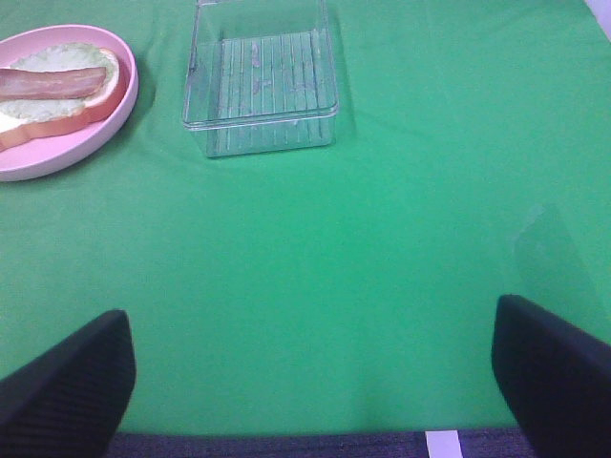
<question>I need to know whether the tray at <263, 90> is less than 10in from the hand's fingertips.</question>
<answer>no</answer>
